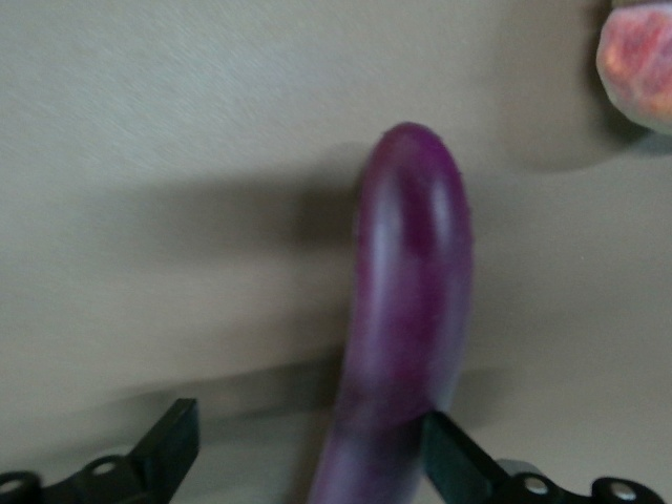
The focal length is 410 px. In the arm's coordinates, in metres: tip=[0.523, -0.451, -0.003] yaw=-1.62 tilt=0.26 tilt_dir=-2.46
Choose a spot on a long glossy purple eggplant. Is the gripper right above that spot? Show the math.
Long glossy purple eggplant: at (404, 349)
Where the gripper would land: (313, 410)
Offset right in the image ≈ 0.026 m
Offset up in the image ≈ 0.043 m
Image right, in the arm's axes = (cos(yaw), sin(yaw)) = (cos(-1.62), sin(-1.62)) = (-0.049, -0.999)
Image up, in the arm's axes = (-sin(yaw), cos(yaw)) = (0.999, -0.049)
Move = offset right * image right + offset up * image up = 0.026 * (-0.049, -0.999) + 0.043 * (0.999, -0.049) = (0.042, -0.028) m
New position = tip + move = (0.523, -0.451) + (0.042, -0.028) = (0.565, -0.479) m
Distance to move = sqrt(0.042^2 + (-0.028)^2) = 0.050 m
Lined up (within 0.02 m)? 0.050 >= 0.02, so no
